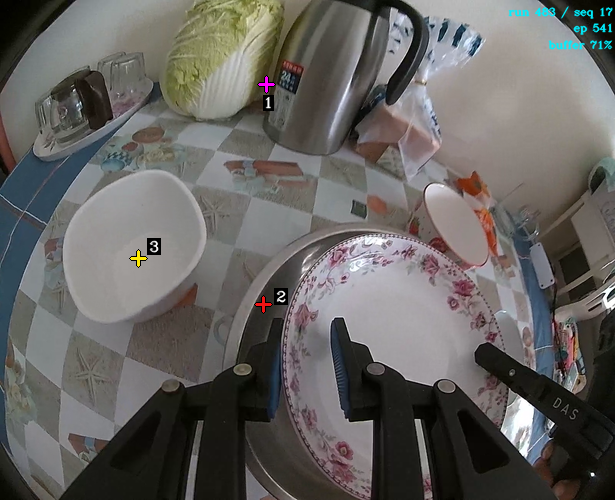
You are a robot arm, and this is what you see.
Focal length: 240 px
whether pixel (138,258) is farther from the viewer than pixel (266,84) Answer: No.
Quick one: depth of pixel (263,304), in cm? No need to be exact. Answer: 14
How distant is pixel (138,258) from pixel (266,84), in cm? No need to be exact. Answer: 29
